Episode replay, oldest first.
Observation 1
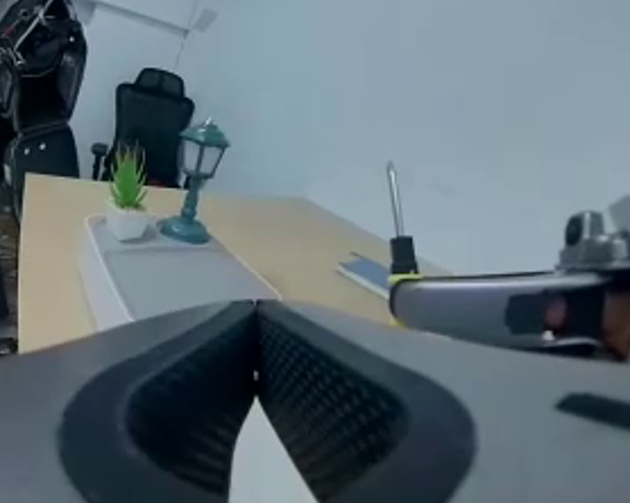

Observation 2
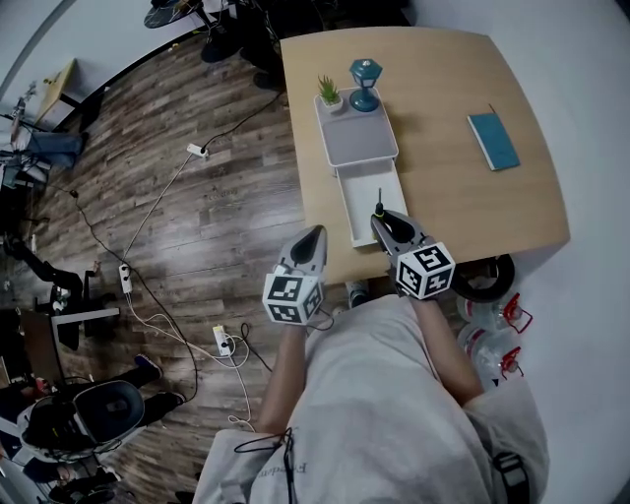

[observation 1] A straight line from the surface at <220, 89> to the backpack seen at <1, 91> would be 129.0 centimetres long.
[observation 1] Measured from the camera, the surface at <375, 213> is 119.8 centimetres away.
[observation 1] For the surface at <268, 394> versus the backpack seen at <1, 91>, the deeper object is the backpack seen at <1, 91>.
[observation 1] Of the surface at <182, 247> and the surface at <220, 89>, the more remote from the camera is the surface at <220, 89>.
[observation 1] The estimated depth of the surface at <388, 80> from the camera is 108.3 centimetres.
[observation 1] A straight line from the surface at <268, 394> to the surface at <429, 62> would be 114.0 centimetres long.
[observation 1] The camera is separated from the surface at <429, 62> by 97.5 centimetres.
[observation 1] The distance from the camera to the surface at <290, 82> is 138.8 centimetres.
